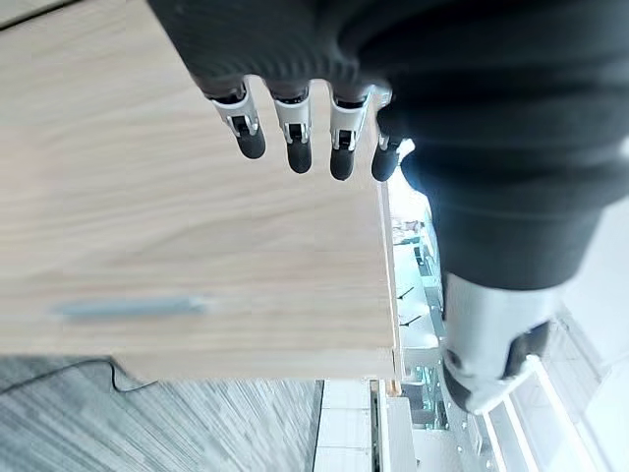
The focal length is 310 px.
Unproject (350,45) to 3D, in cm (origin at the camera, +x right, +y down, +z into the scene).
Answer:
(0.5, -3.7, 5.6)

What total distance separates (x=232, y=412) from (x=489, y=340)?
66.70 inches

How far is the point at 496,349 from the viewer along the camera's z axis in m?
0.102

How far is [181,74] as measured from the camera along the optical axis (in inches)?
9.44

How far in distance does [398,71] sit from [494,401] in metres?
0.138

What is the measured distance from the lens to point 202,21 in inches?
2.81

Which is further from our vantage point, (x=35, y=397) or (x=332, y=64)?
(x=35, y=397)

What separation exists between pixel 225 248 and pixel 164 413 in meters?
1.036

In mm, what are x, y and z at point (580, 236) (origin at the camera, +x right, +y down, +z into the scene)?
(51, -3, 60)

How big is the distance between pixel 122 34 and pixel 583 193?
306 mm

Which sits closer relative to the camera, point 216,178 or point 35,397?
point 216,178

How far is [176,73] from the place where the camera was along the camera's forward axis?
0.240 meters

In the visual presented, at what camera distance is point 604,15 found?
0.040 m

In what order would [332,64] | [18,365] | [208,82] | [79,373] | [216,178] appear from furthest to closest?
[79,373] → [18,365] → [216,178] → [208,82] → [332,64]

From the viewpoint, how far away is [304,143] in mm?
173

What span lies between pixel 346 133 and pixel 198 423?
1.432 m

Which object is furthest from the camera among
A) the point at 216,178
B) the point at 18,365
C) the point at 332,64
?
the point at 18,365

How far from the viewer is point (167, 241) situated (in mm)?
344

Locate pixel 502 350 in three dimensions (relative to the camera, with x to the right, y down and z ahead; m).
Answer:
(0.060, 0.032, 0.102)

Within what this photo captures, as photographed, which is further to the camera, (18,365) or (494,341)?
(18,365)

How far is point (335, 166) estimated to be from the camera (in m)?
0.182

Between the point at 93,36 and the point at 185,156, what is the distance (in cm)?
10.4

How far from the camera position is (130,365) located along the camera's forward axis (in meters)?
0.891
